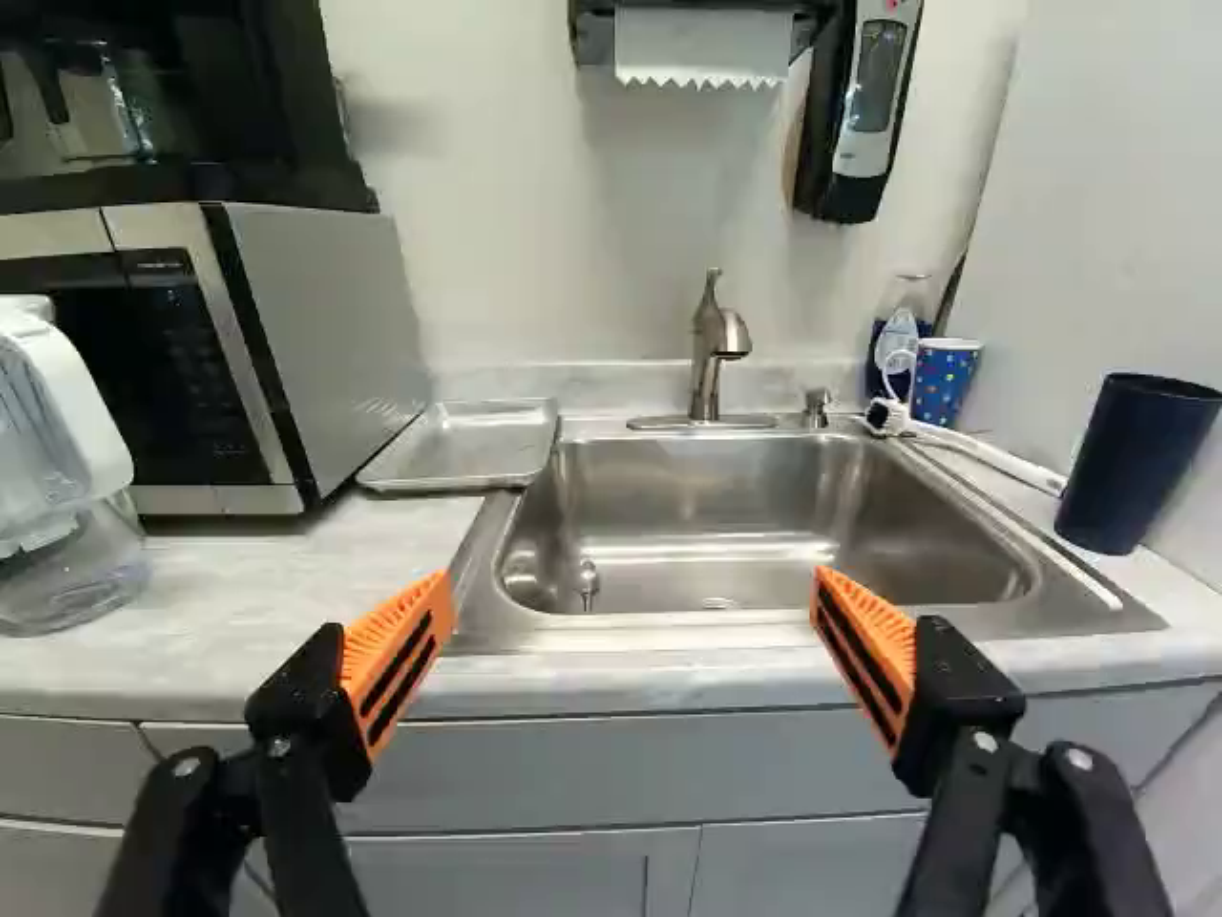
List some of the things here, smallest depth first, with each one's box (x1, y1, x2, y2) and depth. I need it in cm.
dark blue cup: [1054, 373, 1222, 554], 40.2 cm
stainless steel microwave: [0, 203, 430, 516], 40.7 cm
metal faucet: [687, 267, 752, 422], 55.0 cm
paper towel dispenser: [569, 0, 922, 224], 58.3 cm
blue polka dot cup: [909, 338, 983, 428], 69.1 cm
metal tray: [357, 399, 558, 493], 70.9 cm
white dish brush: [859, 397, 1067, 499], 72.6 cm
clear plastic bottle: [865, 273, 934, 399], 77.1 cm
stainless steel sink: [454, 422, 1163, 651], 80.0 cm

